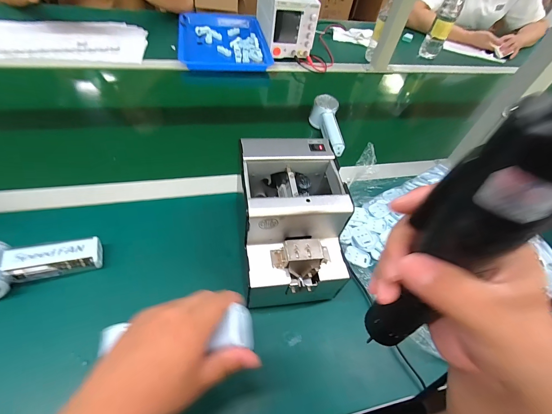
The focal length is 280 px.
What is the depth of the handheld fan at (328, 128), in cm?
62.4
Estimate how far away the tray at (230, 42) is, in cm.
87.7
